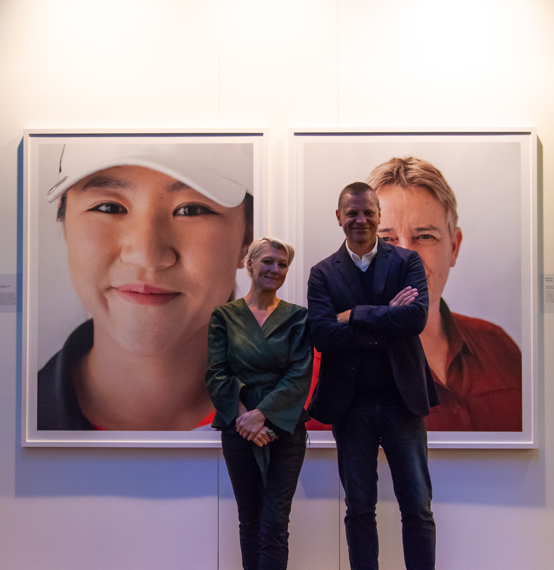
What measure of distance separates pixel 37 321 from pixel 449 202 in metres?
2.62

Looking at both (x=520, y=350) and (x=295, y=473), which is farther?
(x=520, y=350)

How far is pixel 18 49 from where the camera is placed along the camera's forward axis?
2.84 metres

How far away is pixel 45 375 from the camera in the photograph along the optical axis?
2736mm

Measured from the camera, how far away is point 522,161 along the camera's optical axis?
2.72 m

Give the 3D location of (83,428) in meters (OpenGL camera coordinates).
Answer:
(-1.18, -0.87, -2.72)

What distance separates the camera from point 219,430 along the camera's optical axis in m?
2.19

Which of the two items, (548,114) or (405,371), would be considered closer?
(405,371)

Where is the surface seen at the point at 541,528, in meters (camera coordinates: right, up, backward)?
(1.58, -1.45, -2.66)

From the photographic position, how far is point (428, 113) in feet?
9.09

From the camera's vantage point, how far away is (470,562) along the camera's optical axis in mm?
2656

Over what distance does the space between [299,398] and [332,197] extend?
1.27 meters

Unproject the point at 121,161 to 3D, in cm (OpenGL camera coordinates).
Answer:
(-95, 76, -274)

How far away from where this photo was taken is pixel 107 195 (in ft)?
9.02

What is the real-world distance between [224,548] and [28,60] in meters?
3.27

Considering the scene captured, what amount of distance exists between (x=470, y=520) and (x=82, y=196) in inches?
121

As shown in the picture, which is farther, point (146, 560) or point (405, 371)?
point (146, 560)

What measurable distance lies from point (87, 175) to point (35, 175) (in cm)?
33

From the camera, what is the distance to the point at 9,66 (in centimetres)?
285

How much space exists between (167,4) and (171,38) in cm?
22

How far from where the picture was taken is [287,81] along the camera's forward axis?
2773 millimetres
